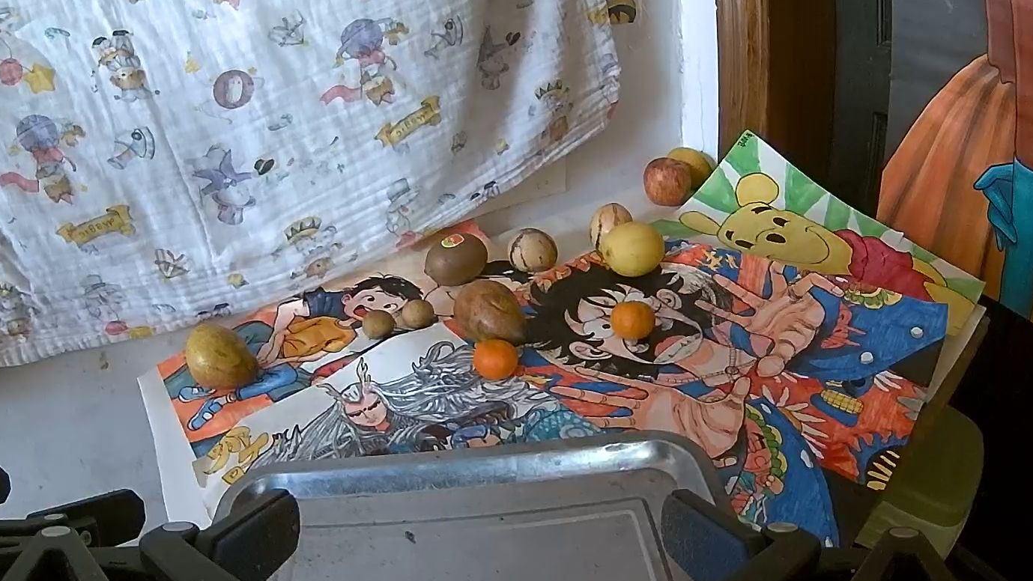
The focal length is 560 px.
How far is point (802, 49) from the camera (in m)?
0.593
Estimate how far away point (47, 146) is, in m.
0.347
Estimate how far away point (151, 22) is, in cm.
34.6
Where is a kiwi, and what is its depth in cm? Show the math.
Pixel: (488, 311)
Endpoints: (454, 307), (524, 315)
Size in pixels = √((524 − 454)² + (315 − 307)²) = 70 px
True size ≈ 5.9 cm
Depth = focal length × true size ÷ size in pixels = 560 × 5.9 ÷ 70 = 47.2 cm
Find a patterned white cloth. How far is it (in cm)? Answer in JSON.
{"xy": [175, 84], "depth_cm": 38.2}
